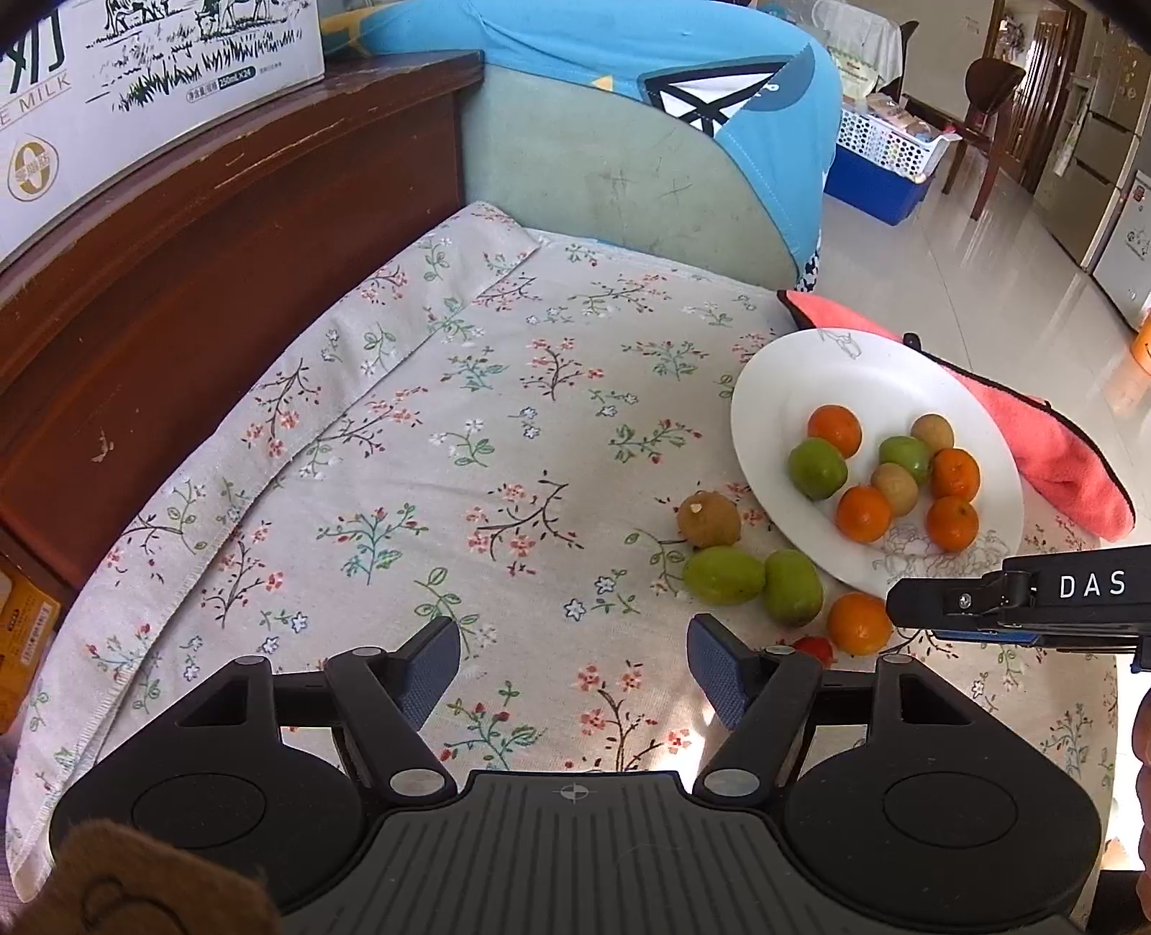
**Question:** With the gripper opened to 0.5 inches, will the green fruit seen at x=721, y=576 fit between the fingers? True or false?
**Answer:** False

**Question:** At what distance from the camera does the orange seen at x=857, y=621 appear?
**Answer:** The depth is 8.3 inches.

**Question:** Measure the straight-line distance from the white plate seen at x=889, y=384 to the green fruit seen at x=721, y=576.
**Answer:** About 8.4 inches.

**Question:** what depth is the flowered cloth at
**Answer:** I'd estimate 11.5 inches.

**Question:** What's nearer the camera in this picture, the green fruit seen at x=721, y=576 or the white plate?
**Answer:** The green fruit is the nearer one.

